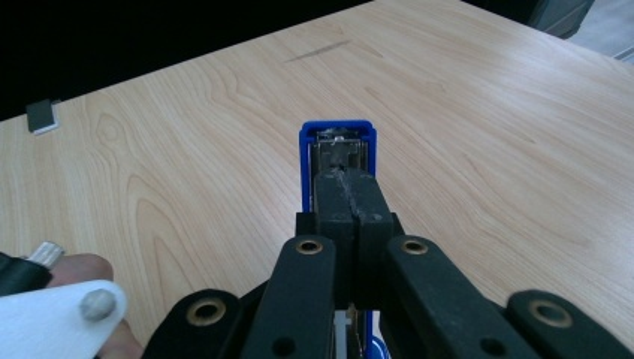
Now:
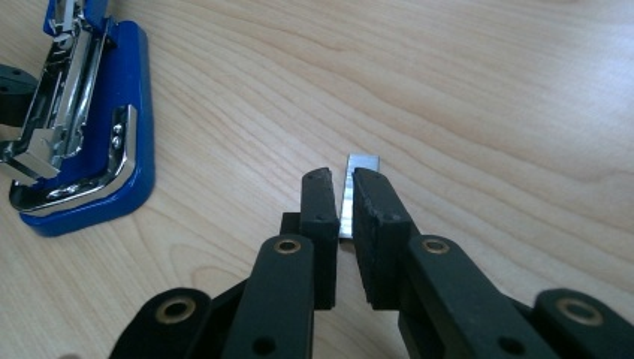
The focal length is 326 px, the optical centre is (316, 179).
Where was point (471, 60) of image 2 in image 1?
out of view
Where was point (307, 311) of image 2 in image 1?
on the gripper
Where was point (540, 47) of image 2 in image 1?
out of view
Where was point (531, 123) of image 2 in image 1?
out of view
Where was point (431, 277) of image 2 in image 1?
on the gripper
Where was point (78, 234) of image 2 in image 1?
out of view
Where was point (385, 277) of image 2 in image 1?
on the gripper
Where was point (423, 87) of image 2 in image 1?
out of view
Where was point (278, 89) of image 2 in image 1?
out of view
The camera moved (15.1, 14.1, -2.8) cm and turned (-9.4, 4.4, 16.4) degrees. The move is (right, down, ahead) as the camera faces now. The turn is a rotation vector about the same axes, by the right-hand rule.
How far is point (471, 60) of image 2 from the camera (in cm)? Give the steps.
In image 1: out of view, so can't triangulate
Depth ~ 16.1 cm
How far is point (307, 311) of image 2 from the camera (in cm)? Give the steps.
In image 1: it moves with the camera, so can't triangulate
Depth ~ 5.4 cm
